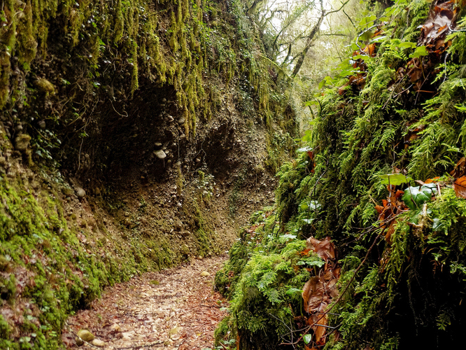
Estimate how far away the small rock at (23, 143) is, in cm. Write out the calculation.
Endpoints: (22, 133), (22, 151)
Physical size ≈ 22.1 cm
Apparent size = 151 − 133 = 18 px
Focal length ≈ 280 px
Distance = focal length × physical size ÷ apparent size = 280 × 22.1 ÷ 18 = 343.8 cm
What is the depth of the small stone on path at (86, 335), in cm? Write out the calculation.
Endpoints: (77, 336), (94, 336)
Physical size ≈ 17.1 cm
Apparent size = 94 − 77 = 17 px
Distance = focal length × physical size ÷ apparent size = 280 × 17.1 ÷ 17 = 281.6 cm
